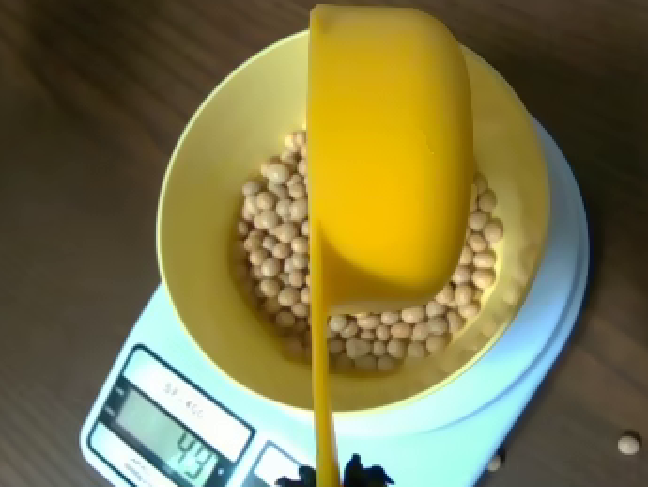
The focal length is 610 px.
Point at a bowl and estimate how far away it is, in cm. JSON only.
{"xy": [245, 117], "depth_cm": 20.3}
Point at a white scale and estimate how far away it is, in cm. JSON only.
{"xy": [192, 442], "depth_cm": 25.3}
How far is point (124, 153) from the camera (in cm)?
30.3
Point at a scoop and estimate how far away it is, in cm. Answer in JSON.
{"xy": [387, 79], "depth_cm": 10.6}
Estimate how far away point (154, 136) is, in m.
0.299
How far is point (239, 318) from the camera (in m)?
0.206
